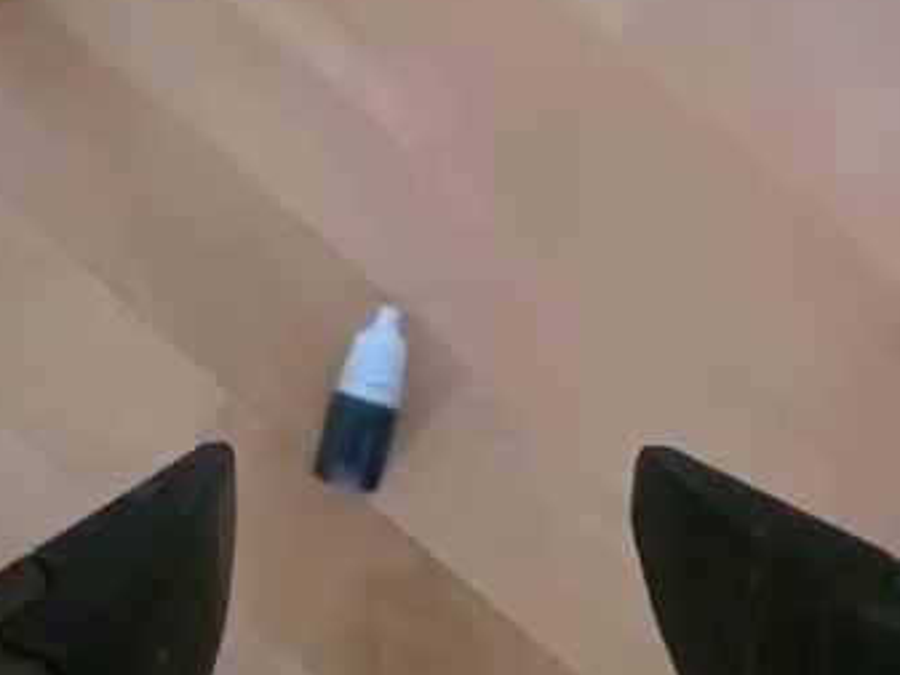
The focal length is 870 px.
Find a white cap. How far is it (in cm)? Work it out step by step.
Position in the image: (375, 366)
Edges: (366, 401), (396, 310)
Size in the image = √((396 − 366)² + (401 − 310)²) = 96 px
Physical size ≈ 2.6 cm
Depth = focal length × physical size / size in the image = 870 × 2.6 / 96 = 23.6 cm
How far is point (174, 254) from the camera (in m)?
0.234
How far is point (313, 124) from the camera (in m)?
0.232
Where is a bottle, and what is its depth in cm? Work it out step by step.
Position in the image: (356, 436)
Edges: (344, 487), (389, 309)
Size in the image = √((389 − 344)² + (487 − 309)²) = 184 px
Physical size ≈ 4.8 cm
Depth = focal length × physical size / size in the image = 870 × 4.8 / 184 = 22.7 cm
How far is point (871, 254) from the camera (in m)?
0.228
